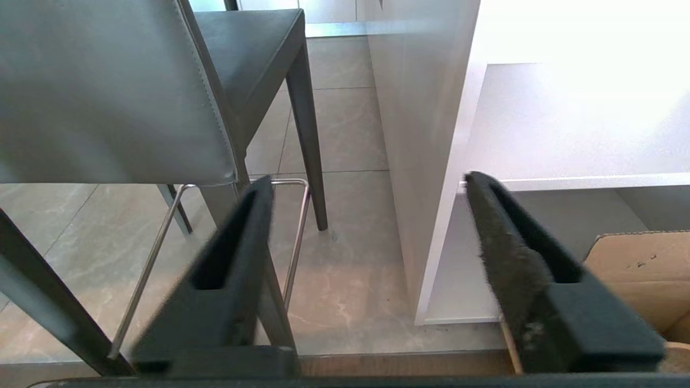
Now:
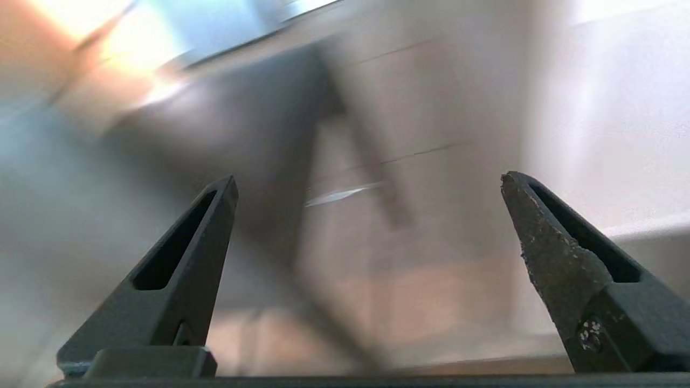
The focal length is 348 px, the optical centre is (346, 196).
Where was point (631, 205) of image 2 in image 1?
[537, 165]
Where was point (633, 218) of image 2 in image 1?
[538, 174]
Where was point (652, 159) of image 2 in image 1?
[554, 142]
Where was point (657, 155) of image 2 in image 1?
[558, 140]
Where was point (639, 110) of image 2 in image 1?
[549, 114]
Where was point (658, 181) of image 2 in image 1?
[557, 155]
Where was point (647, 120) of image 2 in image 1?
[553, 121]
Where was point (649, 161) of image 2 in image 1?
[552, 143]
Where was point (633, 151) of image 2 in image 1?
[542, 135]
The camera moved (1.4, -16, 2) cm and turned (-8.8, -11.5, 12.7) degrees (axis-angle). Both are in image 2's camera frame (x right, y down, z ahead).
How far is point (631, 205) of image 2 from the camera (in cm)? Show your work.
Same point in image 1: (537, 165)
Lens distortion: small
With the camera's turn undone = (537, 165) rotated by (8.8, 11.5, -12.7) degrees = (629, 43)
Parallax in y = 43 - 205 = -162 px
Pixels from centre = 43 - 196 = -153 px
Depth = (focal length * move down - pixels from centre * move ahead) / parallax = (348 * (-16) - (-153) * 2) / (-162) = (-5568 - (-306)) / (-162) = -5262 / (-162) = 32.5 cm
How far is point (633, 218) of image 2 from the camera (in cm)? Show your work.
Same point in image 1: (538, 174)
Lens distortion: small
With the camera's turn undone = (538, 174) rotated by (8.8, 11.5, -12.7) degrees = (632, 53)
Parallax in y = 53 - 218 = -165 px
Pixels from centre = 53 - 196 = -143 px
Depth = (focal length * move down - pixels from centre * move ahead) / parallax = (348 * (-16) - (-143) * 2) / (-165) = (-5568 - (-286)) / (-165) = -5282 / (-165) = 32.0 cm
